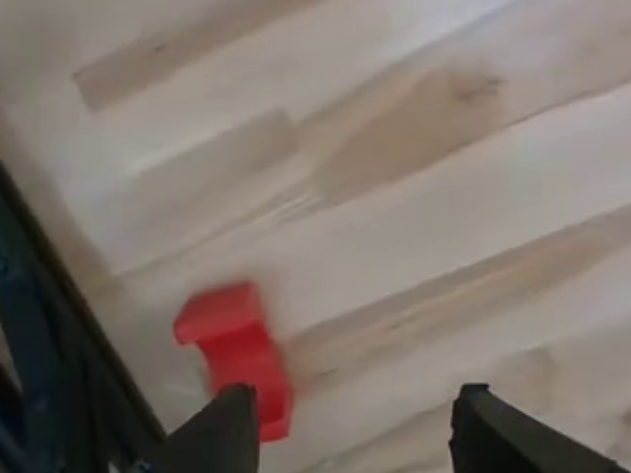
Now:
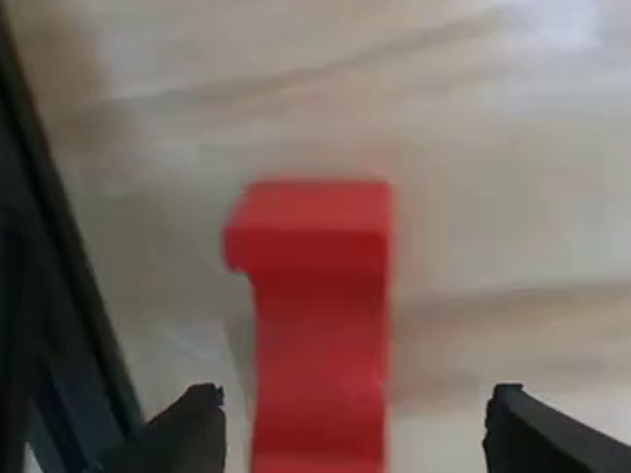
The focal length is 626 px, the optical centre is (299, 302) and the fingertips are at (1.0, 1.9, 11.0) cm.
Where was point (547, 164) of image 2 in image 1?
[323, 255]
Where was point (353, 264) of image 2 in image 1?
[248, 325]
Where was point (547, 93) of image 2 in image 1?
[309, 225]
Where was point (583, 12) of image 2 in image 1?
[309, 188]
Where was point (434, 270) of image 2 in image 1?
[290, 318]
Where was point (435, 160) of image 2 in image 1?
[270, 266]
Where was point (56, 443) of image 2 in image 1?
[123, 450]
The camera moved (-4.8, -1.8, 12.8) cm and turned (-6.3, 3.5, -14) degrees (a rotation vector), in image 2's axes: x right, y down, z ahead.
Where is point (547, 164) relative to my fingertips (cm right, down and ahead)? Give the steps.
In image 1: (323, 255)
Lens distortion: small
With the camera's turn undone = (323, 255) rotated by (6.3, -3.5, 14) degrees = (304, 188)
Parallax in x = 304 − 547 = -243 px
Pixels from centre = 304 − 299 = 5 px
Depth = (focal length × move right − pixels from centre × move ahead) / parallax = (626 × (-4.8) − 5 × 12.8) / (-243) = (-3004.8 − 64) / (-243) = -3068.8 / (-243) = 12.6 cm
Right of the camera = (x − centre x) × depth / focal length = (547 − 299) × 12.6 / 626 = 5.0 cm
Down from the camera = (y − centre y) × depth / focal length = (164 − 302) × 12.6 / 626 = -2.8 cm
Offset = (right, down, depth) − fingertips = (5.0, -2.8, 12.6) − (1.0, 1.9, 11.0) = (4.0, -4.7, 1.6) cm
Between the fingers? no
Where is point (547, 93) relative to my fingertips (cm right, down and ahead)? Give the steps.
In image 1: (309, 225)
Lens distortion: small
With the camera's turn undone = (309, 225) rotated by (6.3, -3.5, 14) degrees = (298, 155)
Parallax in x = 298 − 547 = -249 px
Pixels from centre = 298 − 299 = -1 px
Depth = (focal length × move right − pixels from centre × move ahead) / parallax = (626 × (-4.8) − (-1) × 12.8) / (-249) = (-3004.8 − (-12.8)) / (-249) = -2992 / (-249) = 12.0 cm
Right of the camera = (x − centre x) × depth / focal length = (547 − 299) × 12.0 / 626 = 4.8 cm
Down from the camera = (y − centre y) × depth / focal length = (93 − 302) × 12.0 / 626 = -4.0 cm
Offset = (right, down, depth) − fingertips = (4.8, -4.0, 12.0) − (1.0, 1.9, 11.0) = (3.8, -5.9, 1.0) cm
Between the fingers? no
